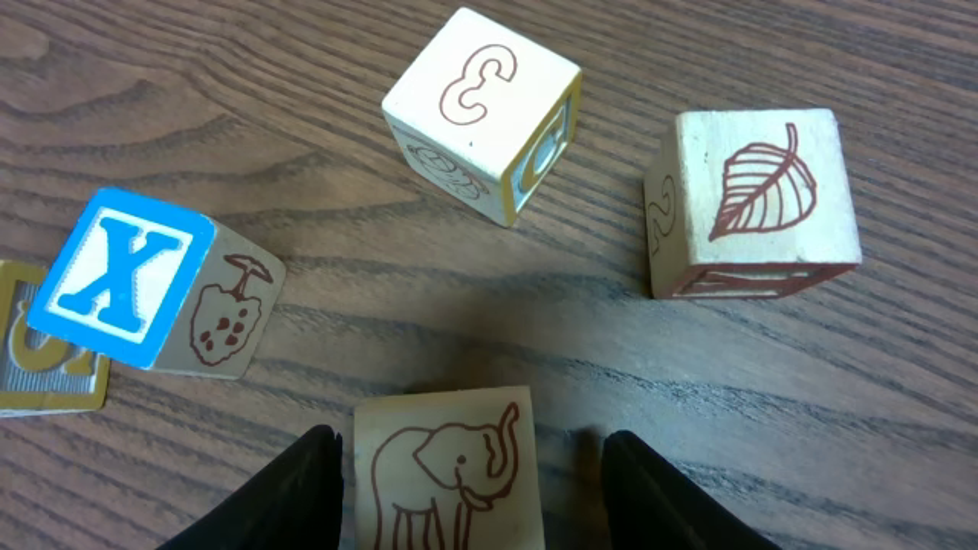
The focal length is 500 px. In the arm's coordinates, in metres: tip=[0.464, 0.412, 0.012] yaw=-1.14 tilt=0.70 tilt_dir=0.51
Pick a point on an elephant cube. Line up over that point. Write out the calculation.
Elephant cube: at (446, 445)
Going straight down, the gripper lands at: (483, 454)
Gap right in the image ≈ -0.004 m
Gap up in the image ≈ 0.003 m
Image right, in the arm's axes = (cos(yaw), sin(yaw)) = (cos(-1.14), sin(-1.14)) = (0.418, -0.909)
Image up, in the arm's axes = (-sin(yaw), cos(yaw)) = (0.909, 0.418)
Move = gap right × image right + gap up × image up = -0.004 × (0.418, -0.909) + 0.003 × (0.909, 0.418) = (0.001, 0.005) m
New position = tip + move = (0.464, 0.412) + (0.001, 0.005) = (0.465, 0.417) m
Distance to move = √(0.001² + 0.005²) = 0.005 m
Lined up before the move (within 0.02 m)? 0.005 < 0.02, so yes
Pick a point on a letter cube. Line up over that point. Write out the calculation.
Letter cube: at (158, 295)
Going straight down, the gripper lands at: (483, 454)
Gap right in the image ≈ -0.060 m
Gap up in the image ≈ 0.028 m
Image right, in the arm's axes = (cos(yaw), sin(yaw)) = (cos(-1.14), sin(-1.14)) = (0.418, -0.909)
Image up, in the arm's axes = (-sin(yaw), cos(yaw)) = (0.909, 0.418)
Move = gap right × image right + gap up × image up = -0.060 × (0.418, -0.909) + 0.028 × (0.909, 0.418) = (0.000, 0.066) m
New position = tip + move = (0.464, 0.412) + (0.000, 0.066) = (0.464, 0.478) m
Distance to move = √(0.000² + 0.066²) = 0.066 m
Lined up before the move (within 0.02 m)? 0.066 ≥ 0.02, so no
